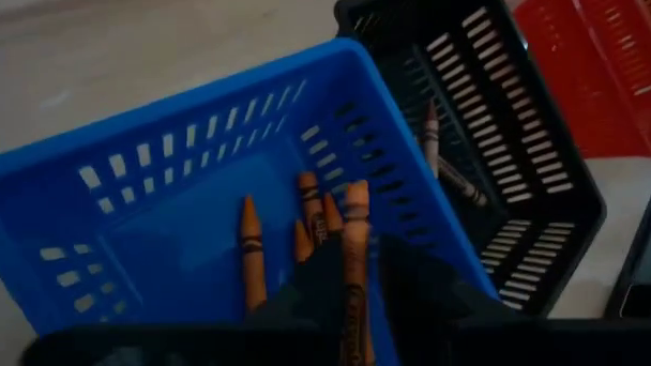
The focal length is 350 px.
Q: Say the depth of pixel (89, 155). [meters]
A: Approximately 0.085 m
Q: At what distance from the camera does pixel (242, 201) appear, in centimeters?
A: Approximately 15.2 cm
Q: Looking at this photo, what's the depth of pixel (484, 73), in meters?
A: Approximately 0.197 m
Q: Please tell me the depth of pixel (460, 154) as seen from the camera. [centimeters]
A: Approximately 22.0 cm
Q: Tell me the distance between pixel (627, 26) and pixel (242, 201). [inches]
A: Approximately 13.7 in
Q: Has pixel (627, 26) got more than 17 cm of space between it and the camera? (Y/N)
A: Y
